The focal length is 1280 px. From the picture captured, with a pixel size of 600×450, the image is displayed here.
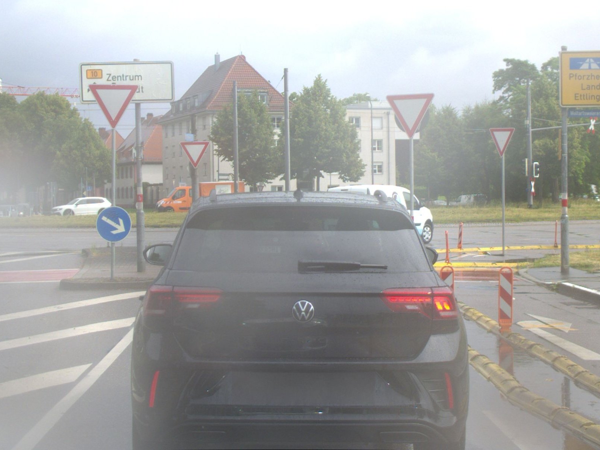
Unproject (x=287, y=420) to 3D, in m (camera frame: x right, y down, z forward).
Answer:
(-0.06, 0.93, 6.16)

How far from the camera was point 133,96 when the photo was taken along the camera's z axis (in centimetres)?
2122

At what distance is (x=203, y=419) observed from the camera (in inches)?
244

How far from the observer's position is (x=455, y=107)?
2123 centimetres

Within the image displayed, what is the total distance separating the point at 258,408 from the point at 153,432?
0.52 metres

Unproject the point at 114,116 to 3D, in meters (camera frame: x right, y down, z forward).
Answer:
(-3.07, -1.79, 21.27)

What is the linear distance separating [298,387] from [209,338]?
500 millimetres

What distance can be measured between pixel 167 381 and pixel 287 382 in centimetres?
60

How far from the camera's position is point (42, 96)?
25028 mm

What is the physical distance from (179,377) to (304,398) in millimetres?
624

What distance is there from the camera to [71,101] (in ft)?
82.3

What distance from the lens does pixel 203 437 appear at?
6.21 meters

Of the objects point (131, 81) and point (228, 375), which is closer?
point (228, 375)

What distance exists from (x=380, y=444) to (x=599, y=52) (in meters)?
20.6

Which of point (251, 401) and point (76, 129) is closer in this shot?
point (251, 401)

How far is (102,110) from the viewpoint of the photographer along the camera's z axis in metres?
21.1

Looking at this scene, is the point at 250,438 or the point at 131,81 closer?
the point at 250,438

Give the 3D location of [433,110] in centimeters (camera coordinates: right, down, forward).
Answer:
(221, -188, 2128)

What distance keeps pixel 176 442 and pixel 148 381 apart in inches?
12.8

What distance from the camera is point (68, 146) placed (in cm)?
2520

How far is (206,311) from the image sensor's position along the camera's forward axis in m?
6.30
